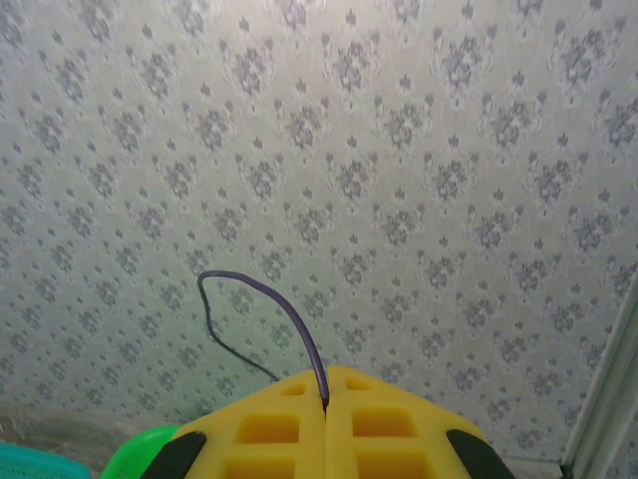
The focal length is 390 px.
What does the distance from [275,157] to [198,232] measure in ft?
0.54

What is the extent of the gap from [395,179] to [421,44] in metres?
0.15

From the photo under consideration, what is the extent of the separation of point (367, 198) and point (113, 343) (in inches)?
20.85

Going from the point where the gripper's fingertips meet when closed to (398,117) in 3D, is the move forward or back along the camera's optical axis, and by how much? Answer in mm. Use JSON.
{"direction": "forward", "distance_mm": 346}

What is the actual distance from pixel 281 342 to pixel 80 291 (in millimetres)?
347

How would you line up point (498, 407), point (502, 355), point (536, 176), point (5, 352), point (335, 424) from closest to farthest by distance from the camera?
point (335, 424) → point (536, 176) → point (502, 355) → point (498, 407) → point (5, 352)

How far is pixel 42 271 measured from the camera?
0.64 metres

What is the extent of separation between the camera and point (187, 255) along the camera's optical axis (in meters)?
0.57

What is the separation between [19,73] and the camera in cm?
48.3

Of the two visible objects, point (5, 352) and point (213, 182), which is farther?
point (5, 352)

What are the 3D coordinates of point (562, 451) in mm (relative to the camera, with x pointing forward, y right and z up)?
(647, 407, -355)

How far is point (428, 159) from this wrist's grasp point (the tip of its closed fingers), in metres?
0.41

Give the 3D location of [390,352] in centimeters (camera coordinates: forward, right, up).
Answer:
(60.2, 10.8, -17.4)

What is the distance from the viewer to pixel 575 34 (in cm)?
37.8

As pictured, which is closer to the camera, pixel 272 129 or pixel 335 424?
pixel 335 424

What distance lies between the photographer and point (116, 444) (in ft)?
2.36

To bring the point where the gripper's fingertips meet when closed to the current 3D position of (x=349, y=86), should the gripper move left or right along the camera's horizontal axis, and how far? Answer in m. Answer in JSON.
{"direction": "right", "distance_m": 0.031}

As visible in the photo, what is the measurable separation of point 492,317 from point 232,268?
14.90 inches

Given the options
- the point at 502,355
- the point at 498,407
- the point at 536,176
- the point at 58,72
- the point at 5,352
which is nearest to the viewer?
the point at 536,176

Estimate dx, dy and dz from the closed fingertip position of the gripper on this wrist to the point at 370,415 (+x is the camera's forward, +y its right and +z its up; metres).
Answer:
(-0.022, 0.008, 0.003)

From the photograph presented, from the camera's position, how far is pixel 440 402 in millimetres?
636

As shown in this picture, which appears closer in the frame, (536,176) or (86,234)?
(536,176)

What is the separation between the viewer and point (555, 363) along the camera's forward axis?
0.57 m

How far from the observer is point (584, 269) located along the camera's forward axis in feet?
1.61

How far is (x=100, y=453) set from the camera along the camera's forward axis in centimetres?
70.2

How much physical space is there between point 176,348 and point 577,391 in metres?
0.65

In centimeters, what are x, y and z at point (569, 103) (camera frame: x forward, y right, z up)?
(40.6, 26.3, 14.4)
